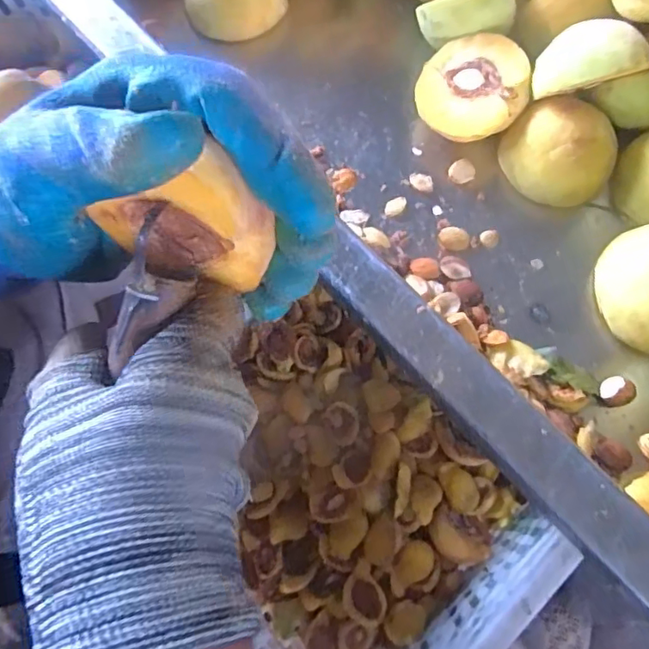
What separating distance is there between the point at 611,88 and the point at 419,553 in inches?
15.66

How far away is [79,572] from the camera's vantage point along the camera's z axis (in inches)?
6.25

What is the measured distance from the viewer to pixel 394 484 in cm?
51.4

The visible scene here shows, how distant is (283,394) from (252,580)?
0.155m

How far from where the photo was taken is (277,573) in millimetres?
511

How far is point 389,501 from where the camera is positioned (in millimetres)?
512

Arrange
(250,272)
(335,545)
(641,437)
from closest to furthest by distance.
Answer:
(250,272)
(641,437)
(335,545)

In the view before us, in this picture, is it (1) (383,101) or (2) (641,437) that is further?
(1) (383,101)

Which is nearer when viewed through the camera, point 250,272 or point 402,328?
point 250,272

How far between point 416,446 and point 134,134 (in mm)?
445

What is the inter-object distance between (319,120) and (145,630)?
27.8 cm

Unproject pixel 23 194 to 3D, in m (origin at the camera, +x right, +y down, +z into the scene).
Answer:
(-0.084, -0.037, 0.164)

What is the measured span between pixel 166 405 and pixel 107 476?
0.023m

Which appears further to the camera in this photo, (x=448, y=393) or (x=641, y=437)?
(x=641, y=437)

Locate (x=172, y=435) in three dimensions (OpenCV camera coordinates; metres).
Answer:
(-0.043, 0.031, 0.173)

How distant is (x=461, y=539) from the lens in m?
0.501

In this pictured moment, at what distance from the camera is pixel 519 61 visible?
0.293 m

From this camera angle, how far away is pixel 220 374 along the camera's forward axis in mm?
188

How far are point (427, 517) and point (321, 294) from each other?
0.228m

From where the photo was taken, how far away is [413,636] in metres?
0.493

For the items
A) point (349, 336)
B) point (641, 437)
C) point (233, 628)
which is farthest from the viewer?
point (349, 336)

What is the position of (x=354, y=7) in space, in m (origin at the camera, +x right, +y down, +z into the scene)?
(0.022, -0.236, 0.394)

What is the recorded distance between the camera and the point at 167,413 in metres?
0.174
